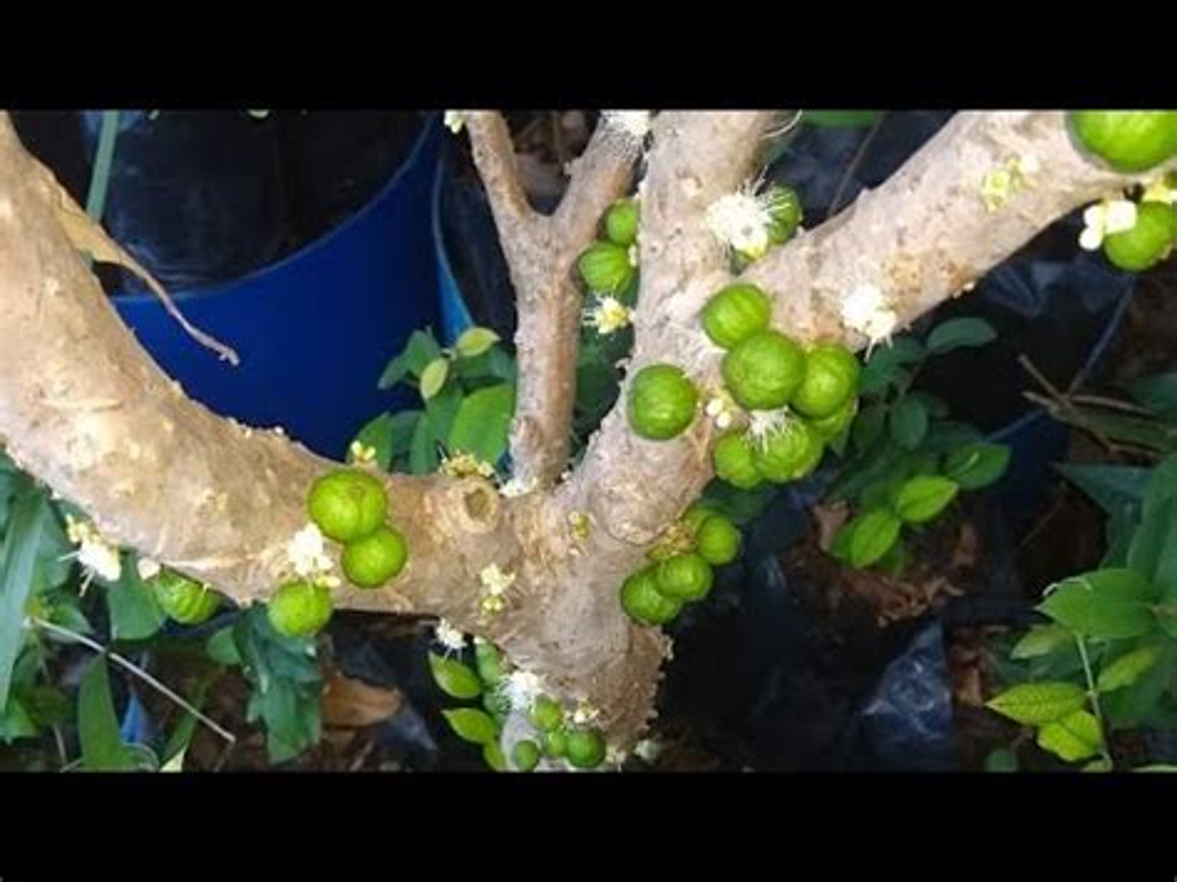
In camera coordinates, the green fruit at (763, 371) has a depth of 68 centimeters.
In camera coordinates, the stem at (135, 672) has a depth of 100 centimeters.
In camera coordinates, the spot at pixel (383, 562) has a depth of 72 centimeters.
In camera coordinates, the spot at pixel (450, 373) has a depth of 97 centimeters.
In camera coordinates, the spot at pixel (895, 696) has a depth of 101 centimeters.
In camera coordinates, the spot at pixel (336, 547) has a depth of 73 centimeters.
